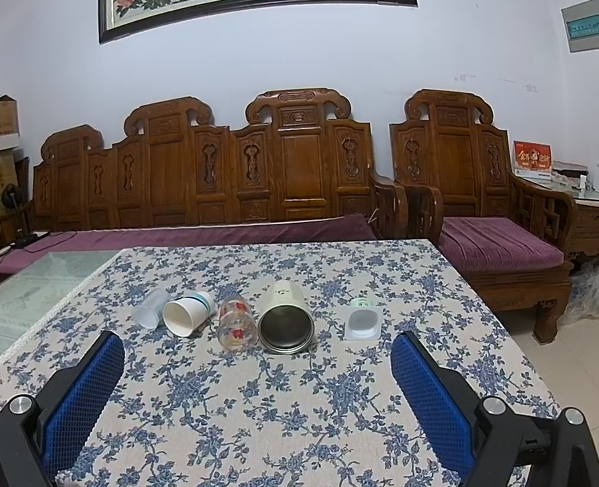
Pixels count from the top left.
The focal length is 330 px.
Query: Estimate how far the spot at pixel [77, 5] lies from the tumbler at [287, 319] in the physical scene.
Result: 91.4in
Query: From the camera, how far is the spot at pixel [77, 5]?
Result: 53.1in
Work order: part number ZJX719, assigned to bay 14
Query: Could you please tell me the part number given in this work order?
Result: ZJX719
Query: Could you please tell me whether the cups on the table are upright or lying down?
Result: Lying on their sides
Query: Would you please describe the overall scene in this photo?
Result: A table covered with a blue floral cloth stands in a room, with a row of cups and similar containers on it. Behind it are carved wooden seats with purple cushions against a pale wall. Two gripper fingers with blue pads reach in from the bottom of the picture.
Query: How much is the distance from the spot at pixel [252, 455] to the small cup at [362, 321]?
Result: 11.4in
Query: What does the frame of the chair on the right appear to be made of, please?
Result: Carved brown wood
